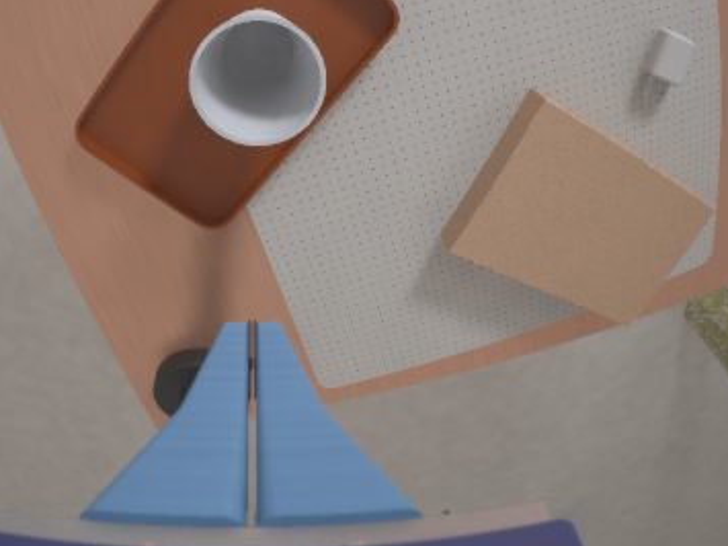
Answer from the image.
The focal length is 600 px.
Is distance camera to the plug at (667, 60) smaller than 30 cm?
no
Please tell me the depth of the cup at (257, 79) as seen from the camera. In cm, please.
38.0 cm
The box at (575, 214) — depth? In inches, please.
18.0 in
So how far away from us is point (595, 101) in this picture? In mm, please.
436 mm
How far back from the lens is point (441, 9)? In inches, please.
14.9 in
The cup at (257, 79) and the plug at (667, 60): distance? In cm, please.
31.3 cm
